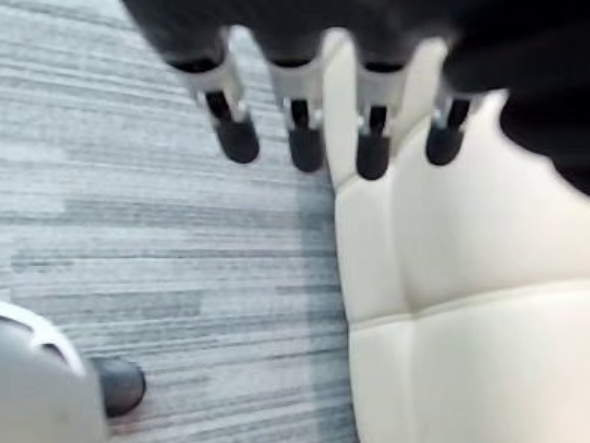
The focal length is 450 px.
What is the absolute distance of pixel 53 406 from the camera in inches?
8.10

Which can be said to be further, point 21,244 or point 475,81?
point 21,244

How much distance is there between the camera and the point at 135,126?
632 millimetres

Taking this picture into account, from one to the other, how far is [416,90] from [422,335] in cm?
24.6

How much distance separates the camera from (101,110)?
623 mm

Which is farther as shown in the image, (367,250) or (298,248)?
(298,248)

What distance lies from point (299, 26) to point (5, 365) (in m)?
0.179

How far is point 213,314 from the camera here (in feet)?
1.977

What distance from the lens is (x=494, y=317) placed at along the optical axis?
1.139ft

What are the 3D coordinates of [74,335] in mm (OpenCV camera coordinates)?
(-244, 129, 544)

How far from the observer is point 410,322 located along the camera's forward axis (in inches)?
17.72

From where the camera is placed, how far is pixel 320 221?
2.266 feet

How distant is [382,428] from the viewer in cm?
49.7

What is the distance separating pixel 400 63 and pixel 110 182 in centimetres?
53.3

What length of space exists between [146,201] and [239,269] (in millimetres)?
144

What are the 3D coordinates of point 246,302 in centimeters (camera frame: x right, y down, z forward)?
(-6.3, 11.0, 62.2)

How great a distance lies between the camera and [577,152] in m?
0.081

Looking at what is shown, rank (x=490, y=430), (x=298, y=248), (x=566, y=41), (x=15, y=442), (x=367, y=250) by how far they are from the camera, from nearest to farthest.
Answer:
(x=566, y=41) < (x=15, y=442) < (x=490, y=430) < (x=367, y=250) < (x=298, y=248)

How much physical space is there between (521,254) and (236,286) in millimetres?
386

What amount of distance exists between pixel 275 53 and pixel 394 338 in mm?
414

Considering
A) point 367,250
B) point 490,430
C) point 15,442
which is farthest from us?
point 367,250

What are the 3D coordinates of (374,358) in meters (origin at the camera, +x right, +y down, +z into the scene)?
(0.093, 0.160, 0.515)

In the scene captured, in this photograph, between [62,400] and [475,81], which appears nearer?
[475,81]
